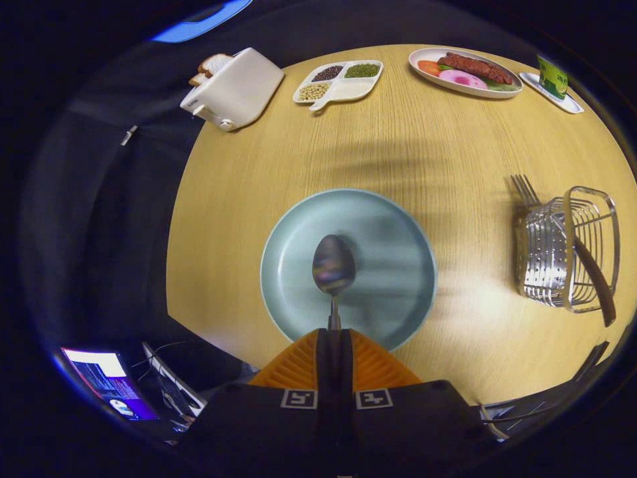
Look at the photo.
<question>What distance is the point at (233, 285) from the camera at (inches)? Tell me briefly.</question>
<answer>Seen from the camera, the point at (233, 285) lies at a depth of 13.2in.</answer>
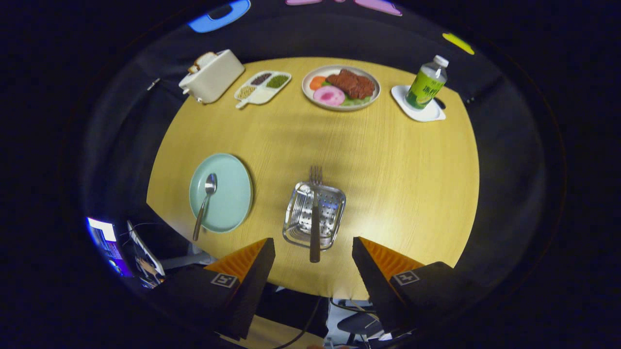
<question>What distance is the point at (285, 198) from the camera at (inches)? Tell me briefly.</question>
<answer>Seen from the camera, the point at (285, 198) lies at a depth of 12.7in.</answer>
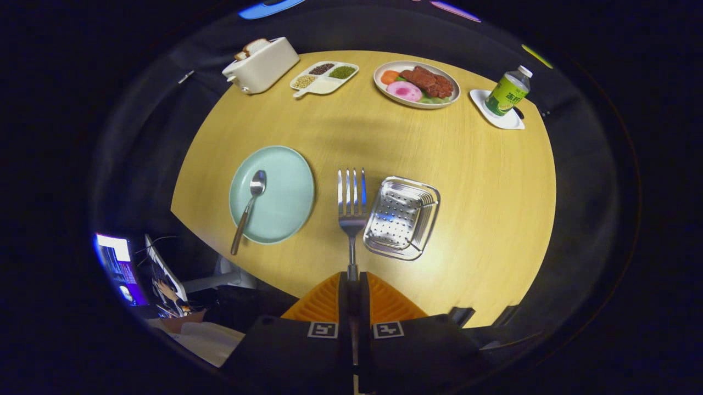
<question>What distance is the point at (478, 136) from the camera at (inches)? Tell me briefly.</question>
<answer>Seen from the camera, the point at (478, 136) lies at a depth of 11.6in.</answer>
